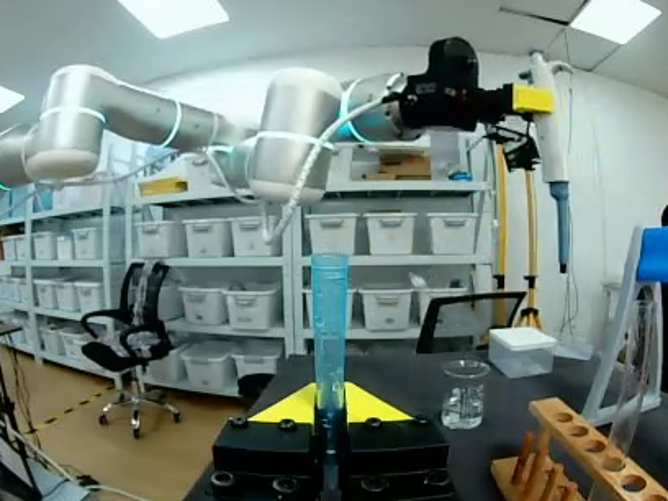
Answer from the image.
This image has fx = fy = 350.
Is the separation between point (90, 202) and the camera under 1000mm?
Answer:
no
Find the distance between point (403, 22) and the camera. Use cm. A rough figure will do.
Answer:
208cm
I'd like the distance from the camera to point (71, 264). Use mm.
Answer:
2153mm
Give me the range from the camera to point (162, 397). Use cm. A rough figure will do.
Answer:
202cm
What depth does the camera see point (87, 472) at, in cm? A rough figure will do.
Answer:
104cm
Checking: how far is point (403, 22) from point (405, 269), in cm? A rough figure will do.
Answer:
180cm
